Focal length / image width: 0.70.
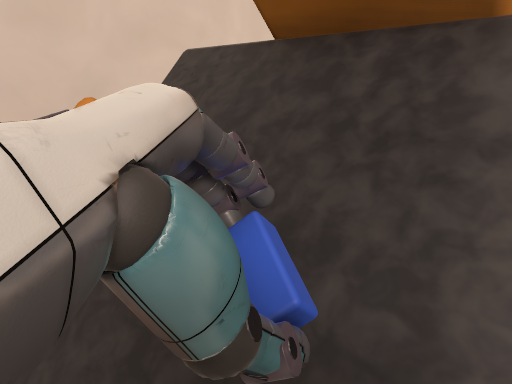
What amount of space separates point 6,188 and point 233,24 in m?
1.901

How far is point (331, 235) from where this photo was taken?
418mm

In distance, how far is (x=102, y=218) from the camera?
0.082 meters

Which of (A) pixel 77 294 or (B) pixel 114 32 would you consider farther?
(B) pixel 114 32

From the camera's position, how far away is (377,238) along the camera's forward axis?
38.9 cm

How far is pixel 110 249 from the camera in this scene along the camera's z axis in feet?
0.291

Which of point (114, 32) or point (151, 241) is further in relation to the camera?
point (114, 32)

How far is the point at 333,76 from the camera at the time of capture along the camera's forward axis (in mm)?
558

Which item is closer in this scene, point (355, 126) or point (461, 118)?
point (461, 118)

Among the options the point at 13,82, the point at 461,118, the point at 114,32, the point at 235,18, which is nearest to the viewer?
the point at 461,118

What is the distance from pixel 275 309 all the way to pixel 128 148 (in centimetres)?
11.9

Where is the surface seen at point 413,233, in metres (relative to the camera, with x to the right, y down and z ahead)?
(0.162, 0.043, 0.372)

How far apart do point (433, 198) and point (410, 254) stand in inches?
2.63

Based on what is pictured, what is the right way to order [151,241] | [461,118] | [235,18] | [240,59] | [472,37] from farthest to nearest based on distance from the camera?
[235,18] > [240,59] > [472,37] > [461,118] > [151,241]

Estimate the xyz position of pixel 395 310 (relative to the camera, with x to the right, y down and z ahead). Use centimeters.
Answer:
(13.2, 11.2, 34.3)

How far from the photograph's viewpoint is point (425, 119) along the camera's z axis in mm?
436

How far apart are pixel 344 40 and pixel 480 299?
441mm

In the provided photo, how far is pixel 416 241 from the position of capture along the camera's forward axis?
0.367 m

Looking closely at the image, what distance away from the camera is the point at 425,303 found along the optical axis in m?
0.334

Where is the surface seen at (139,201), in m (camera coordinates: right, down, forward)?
(-0.030, 0.002, 0.092)

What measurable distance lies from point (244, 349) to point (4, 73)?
134.3cm

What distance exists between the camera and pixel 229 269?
0.360ft

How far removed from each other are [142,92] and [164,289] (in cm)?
7.0
